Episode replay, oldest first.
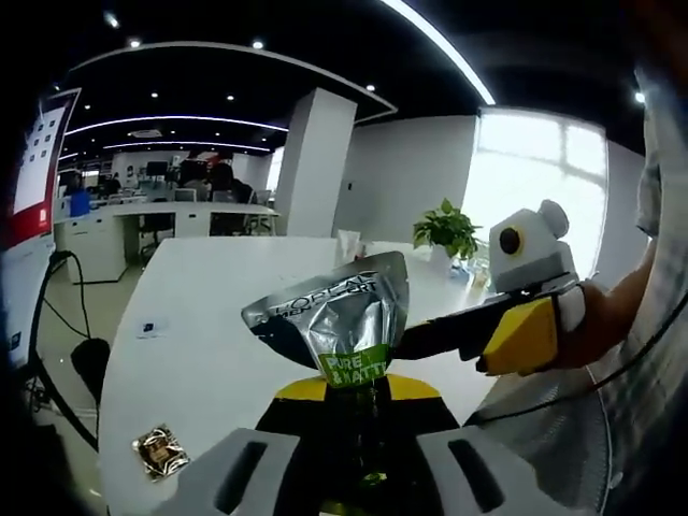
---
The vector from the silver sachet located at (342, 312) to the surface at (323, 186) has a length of 3.0m.
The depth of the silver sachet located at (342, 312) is 0.1m.
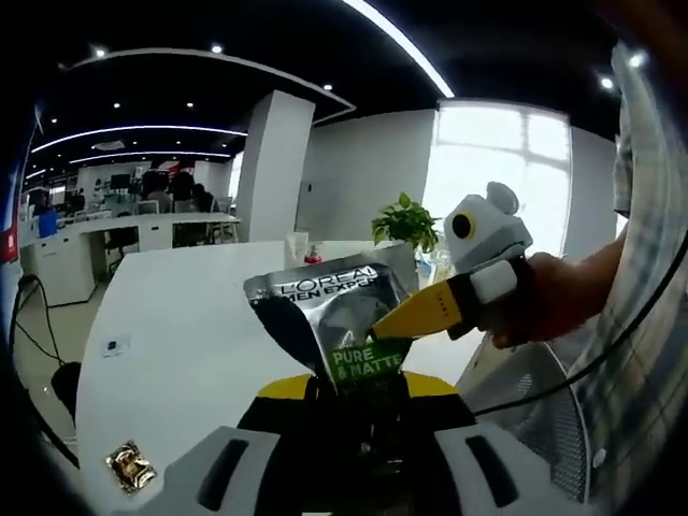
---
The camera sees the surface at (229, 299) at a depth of 0.5m.
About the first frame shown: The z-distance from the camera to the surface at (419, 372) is 0.4m.
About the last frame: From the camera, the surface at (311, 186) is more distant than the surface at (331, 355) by 3.6m.
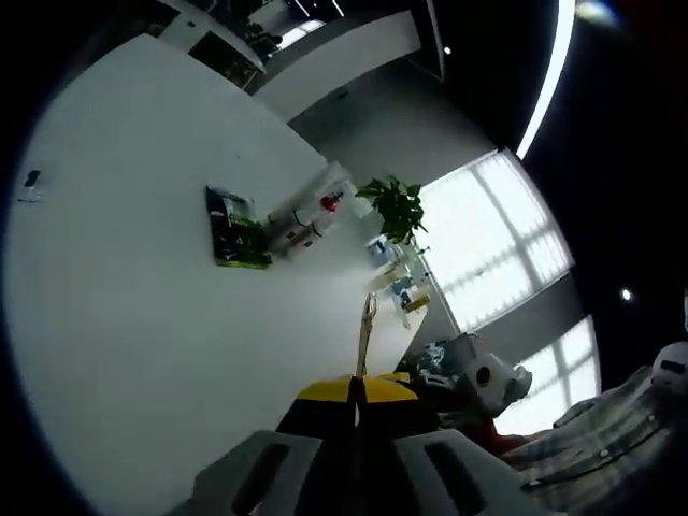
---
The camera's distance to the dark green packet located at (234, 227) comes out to 0.3m.
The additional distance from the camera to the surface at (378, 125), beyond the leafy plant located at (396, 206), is 1.5m.
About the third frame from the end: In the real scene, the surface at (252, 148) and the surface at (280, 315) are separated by 6.2m, point to point.
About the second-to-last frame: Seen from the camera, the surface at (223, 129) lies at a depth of 3.4m.
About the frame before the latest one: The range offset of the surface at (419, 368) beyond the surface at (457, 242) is 0.2m.
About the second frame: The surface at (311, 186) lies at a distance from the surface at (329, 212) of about 0.7m.
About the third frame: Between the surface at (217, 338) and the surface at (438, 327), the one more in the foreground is the surface at (217, 338).
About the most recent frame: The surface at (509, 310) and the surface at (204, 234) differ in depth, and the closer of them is the surface at (204, 234).
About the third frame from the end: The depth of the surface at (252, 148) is 4.8m.
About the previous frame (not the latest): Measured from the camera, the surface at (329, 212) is 3.5m away.
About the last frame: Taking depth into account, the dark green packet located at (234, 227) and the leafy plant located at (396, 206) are 0.9m apart.
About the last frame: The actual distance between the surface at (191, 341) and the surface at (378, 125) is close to 3.2m.
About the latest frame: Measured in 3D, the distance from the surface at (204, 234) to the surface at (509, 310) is 2.7m.
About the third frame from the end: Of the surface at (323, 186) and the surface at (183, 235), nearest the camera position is the surface at (183, 235).
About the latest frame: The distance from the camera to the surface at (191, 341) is 0.2m.
